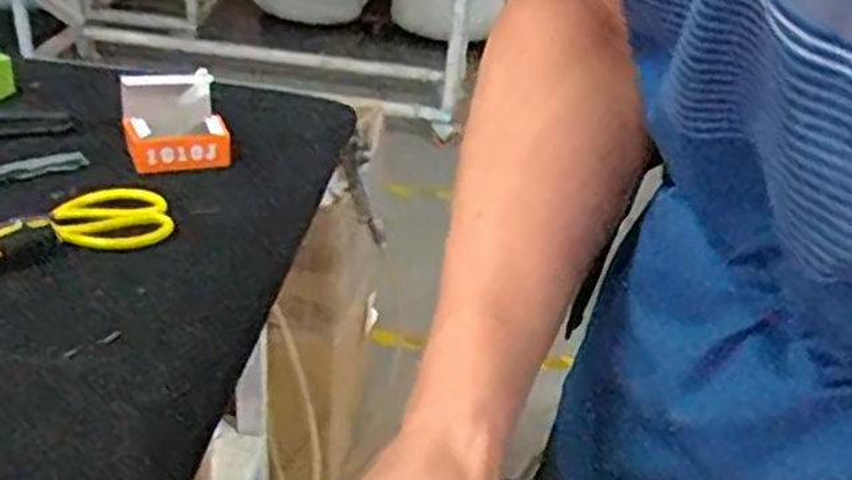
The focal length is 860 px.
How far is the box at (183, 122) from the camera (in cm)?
95.7
